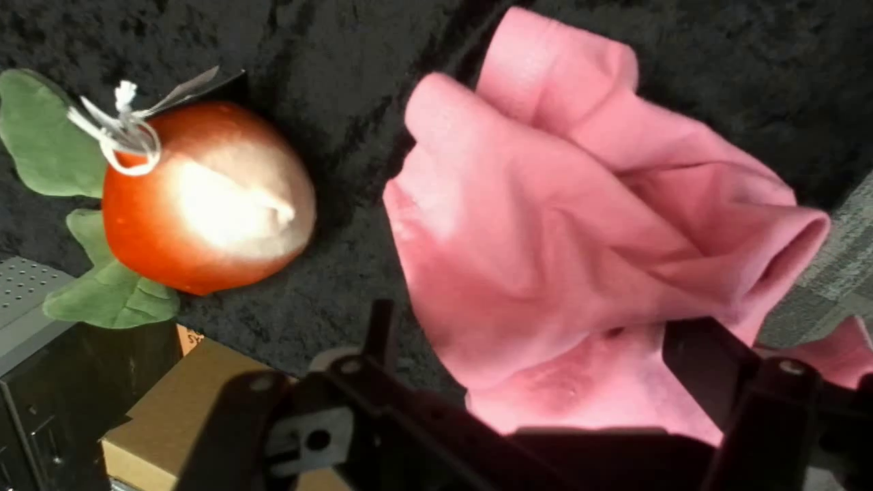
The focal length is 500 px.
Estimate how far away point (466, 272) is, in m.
0.163
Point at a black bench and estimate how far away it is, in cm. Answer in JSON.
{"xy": [341, 54], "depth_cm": 20.3}
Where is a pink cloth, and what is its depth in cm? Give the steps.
Location: (580, 205)
Endpoints: (406, 157), (756, 339)
Apparent size = √((756 - 406)² + (339 - 157)²) = 394 px
Actual size ≈ 12.3 cm
Distance = focal length · actual size / apparent size = 500 · 12.3 / 394 = 15.6 cm
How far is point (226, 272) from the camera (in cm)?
20.1
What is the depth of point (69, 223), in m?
0.291
